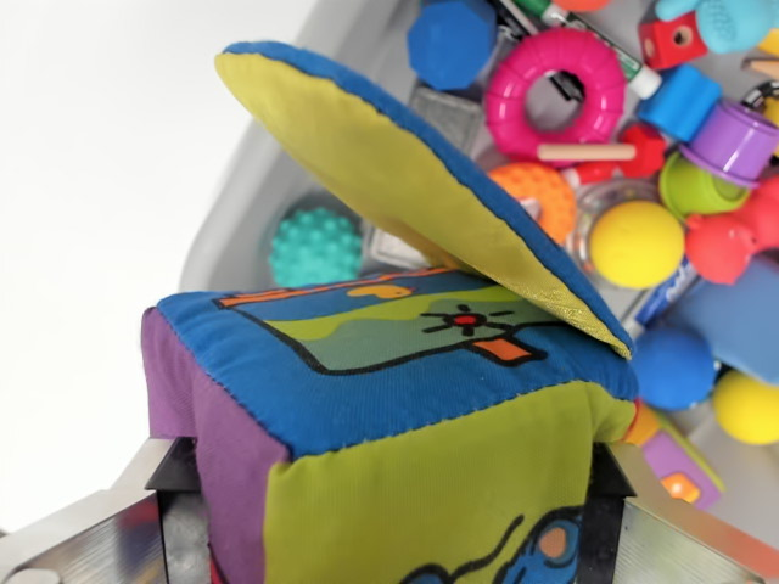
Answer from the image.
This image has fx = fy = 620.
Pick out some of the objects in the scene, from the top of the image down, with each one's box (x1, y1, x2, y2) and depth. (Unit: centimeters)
- blue toy block: [407, 0, 497, 91]; 38.5 cm
- marker pen: [492, 0, 584, 102]; 42.1 cm
- pink ring toy: [486, 28, 627, 159]; 40.9 cm
- blue toy block: [638, 64, 722, 142]; 42.1 cm
- purple toy cup: [680, 101, 779, 189]; 40.8 cm
- wooden stick: [537, 144, 637, 161]; 42.1 cm
- green toy cup: [658, 152, 751, 220]; 43.5 cm
- orange textured ball: [488, 163, 576, 243]; 42.9 cm
- yellow ball: [589, 201, 684, 288]; 42.4 cm
- teal spiky ball: [270, 208, 362, 287]; 42.3 cm
- blue toy block: [663, 257, 779, 384]; 45.9 cm
- blue ball: [632, 327, 716, 411]; 45.1 cm
- yellow ball: [712, 371, 779, 445]; 47.2 cm

